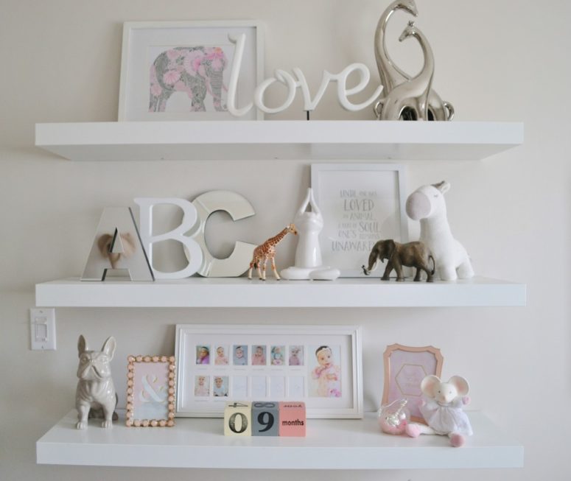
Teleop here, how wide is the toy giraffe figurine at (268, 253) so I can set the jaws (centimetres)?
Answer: The width across the toy giraffe figurine at (268, 253) works out to 9.0 centimetres.
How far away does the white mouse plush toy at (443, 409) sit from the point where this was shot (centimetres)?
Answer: In camera coordinates, the white mouse plush toy at (443, 409) has a depth of 190.9 centimetres.
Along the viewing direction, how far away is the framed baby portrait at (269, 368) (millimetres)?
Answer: The camera is separated from the framed baby portrait at (269, 368) by 2064 millimetres.
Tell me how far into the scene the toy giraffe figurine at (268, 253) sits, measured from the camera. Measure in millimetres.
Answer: The toy giraffe figurine at (268, 253) is at a depth of 1978 millimetres.
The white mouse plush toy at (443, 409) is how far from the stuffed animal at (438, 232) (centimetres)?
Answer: The distance from the stuffed animal at (438, 232) to the white mouse plush toy at (443, 409) is 41.5 centimetres.
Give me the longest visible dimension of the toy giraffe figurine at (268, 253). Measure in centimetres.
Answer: The object referred to as the toy giraffe figurine at (268, 253) is roughly 16.1 centimetres long.
